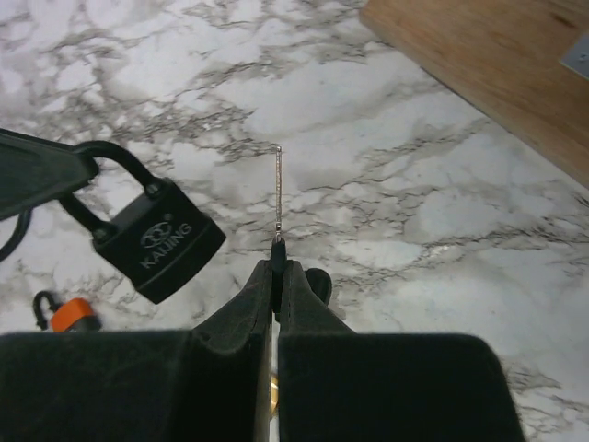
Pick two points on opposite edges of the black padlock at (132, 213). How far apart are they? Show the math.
Actual span ≈ 5.0 cm
Endpoints: (96, 251), (167, 178)
Apparent span = sqrt((167 - 96)^2 + (251 - 178)^2) = 102 px
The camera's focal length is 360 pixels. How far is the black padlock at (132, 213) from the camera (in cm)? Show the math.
Distance from the camera = focal length * actual span / apparent span = 360 * 5.0 / 102 = 17.6 cm
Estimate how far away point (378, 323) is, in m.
0.318
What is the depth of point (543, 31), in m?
0.307
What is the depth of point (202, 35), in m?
0.407
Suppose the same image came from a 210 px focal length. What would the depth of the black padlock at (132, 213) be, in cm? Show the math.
Distance from the camera = focal length * actual span / apparent span = 210 * 5.0 / 102 = 10.3 cm
